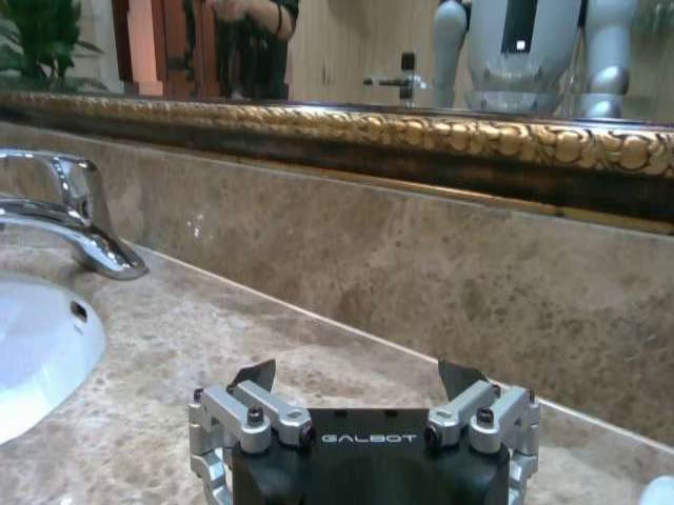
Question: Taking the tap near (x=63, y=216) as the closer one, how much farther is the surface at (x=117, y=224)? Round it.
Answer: about 14 cm

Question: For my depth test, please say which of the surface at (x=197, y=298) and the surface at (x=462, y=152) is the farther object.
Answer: the surface at (x=197, y=298)

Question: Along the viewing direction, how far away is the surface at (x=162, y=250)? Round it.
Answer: about 54 cm

